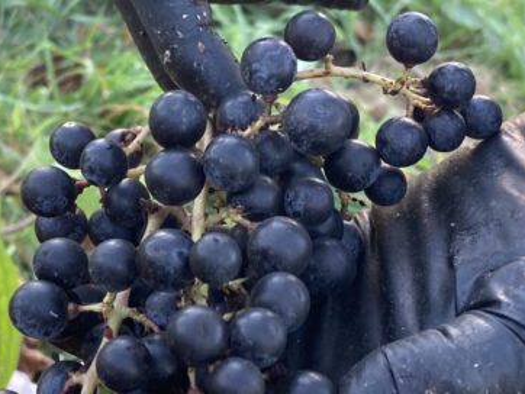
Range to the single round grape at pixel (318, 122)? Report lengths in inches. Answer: 16.1
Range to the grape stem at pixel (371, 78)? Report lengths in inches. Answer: 17.3
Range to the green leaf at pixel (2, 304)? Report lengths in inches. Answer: 21.3
